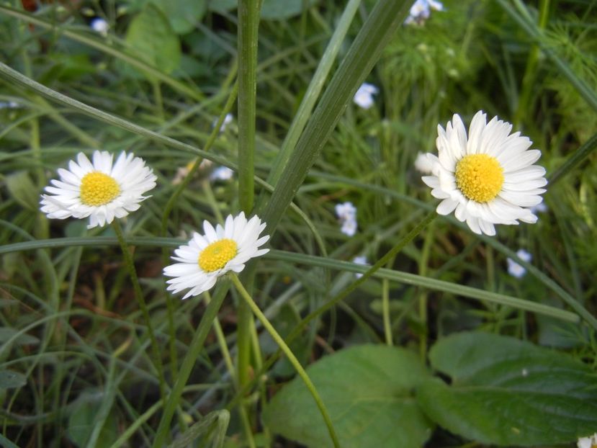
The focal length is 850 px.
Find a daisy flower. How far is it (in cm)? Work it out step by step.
Position in the image: (485, 173)
Endpoints: (438, 130), (536, 220)
Size in the image = √((536 - 438)² + (220 - 130)²) = 133 px
Real size ≈ 2.3 cm
Depth = focal length × real size / size in the image = 850 × 2.3 / 133 = 14.7 cm
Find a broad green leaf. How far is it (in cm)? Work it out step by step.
Position in the image: (153, 40)
Endpoints: (139, 13), (170, 72)
Size in the image = √((170 - 139)² + (72 - 13)²) = 67 px
Real size ≈ 2.1 cm
Depth = focal length × real size / size in the image = 850 × 2.1 / 67 = 26.6 cm
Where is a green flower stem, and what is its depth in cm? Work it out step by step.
Position in the image: (142, 305)
Endpoints: (116, 219), (165, 402)
Size in the image = √((165 - 116)² + (402 - 219)²) = 189 px
Real size ≈ 3.5 cm
Depth = focal length × real size / size in the image = 850 × 3.5 / 189 = 15.7 cm
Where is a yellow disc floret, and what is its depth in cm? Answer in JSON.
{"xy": [479, 177], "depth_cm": 14.4}
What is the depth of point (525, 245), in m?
0.235
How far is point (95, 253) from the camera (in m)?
0.237
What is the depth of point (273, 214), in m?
0.152
